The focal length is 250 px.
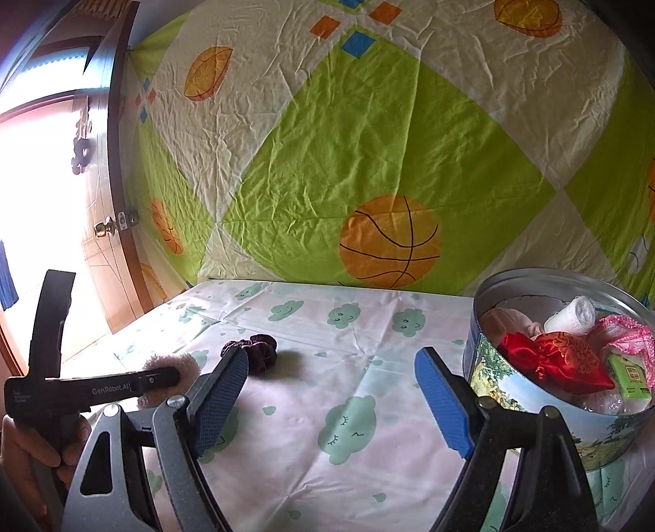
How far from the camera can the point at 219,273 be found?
0.54 m

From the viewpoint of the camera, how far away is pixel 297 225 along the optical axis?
14.98 inches

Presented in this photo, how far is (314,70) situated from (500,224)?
13.04 inches

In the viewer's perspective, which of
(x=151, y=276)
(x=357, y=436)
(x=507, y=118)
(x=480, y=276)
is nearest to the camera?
(x=357, y=436)

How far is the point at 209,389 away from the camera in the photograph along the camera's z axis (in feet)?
0.26

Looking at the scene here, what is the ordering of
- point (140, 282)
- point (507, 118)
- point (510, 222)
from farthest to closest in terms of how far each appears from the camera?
point (140, 282) > point (510, 222) > point (507, 118)

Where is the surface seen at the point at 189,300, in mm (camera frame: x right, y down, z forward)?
(-296, 39, 469)

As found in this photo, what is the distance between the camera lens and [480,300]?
24.8cm

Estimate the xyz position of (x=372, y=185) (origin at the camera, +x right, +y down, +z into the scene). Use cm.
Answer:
(5.4, -12.5, 30.6)

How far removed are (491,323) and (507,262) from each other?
13.3 centimetres

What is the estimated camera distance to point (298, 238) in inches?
15.34

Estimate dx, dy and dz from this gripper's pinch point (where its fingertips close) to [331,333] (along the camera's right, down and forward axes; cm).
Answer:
(0.1, 2.9, 18.8)

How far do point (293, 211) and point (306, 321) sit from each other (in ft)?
0.54

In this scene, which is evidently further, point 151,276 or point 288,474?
point 151,276

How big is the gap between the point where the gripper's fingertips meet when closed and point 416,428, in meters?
0.11

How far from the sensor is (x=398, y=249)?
0.34 metres

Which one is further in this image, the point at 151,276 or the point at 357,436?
the point at 151,276

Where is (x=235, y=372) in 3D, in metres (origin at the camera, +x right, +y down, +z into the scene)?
(-0.041, 0.039, 0.098)

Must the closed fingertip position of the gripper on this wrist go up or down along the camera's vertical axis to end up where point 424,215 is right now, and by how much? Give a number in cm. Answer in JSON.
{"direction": "up", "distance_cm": 12.2}

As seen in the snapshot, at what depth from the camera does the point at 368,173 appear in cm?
30.1

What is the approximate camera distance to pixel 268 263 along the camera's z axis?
17.73 inches

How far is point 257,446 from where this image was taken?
0.545 feet

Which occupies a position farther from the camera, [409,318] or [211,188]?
[211,188]

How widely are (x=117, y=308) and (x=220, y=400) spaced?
3.464ft

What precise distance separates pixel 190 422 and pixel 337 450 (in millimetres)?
138

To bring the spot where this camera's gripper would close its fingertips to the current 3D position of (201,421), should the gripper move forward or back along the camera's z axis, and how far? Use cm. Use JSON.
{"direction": "back", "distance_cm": 6.5}

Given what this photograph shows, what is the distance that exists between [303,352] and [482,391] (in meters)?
0.20
